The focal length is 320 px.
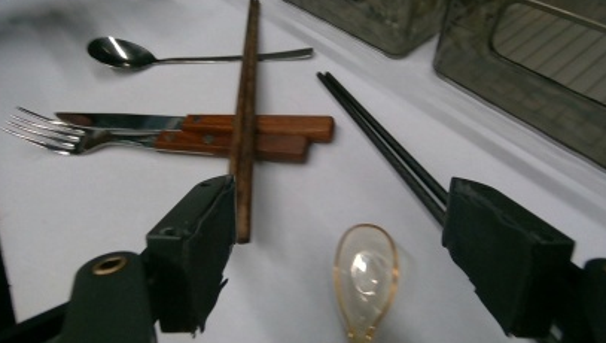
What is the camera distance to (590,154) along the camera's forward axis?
0.161 meters

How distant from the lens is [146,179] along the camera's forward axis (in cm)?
19.6

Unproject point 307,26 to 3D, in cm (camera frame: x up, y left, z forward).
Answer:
(12.1, -0.4, 27.0)

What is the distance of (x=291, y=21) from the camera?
0.278 m

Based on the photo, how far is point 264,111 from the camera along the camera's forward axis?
218 mm

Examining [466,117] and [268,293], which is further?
[466,117]

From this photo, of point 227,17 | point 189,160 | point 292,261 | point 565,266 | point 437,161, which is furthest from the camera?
point 227,17

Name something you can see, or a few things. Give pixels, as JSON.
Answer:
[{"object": "clear amber plastic spoon", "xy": [365, 279]}]

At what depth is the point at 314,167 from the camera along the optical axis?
186 mm

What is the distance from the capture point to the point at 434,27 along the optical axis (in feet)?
0.754

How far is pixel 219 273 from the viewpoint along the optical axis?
0.083m

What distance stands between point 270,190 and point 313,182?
2.4 cm

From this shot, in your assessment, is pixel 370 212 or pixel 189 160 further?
pixel 189 160

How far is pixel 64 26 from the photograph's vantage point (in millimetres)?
334

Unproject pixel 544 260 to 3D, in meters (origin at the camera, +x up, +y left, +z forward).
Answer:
(-0.017, -0.048, 0.062)

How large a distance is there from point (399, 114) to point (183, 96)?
0.154 m

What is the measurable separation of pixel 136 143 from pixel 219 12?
0.545 ft

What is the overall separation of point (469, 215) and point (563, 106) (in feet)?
0.400
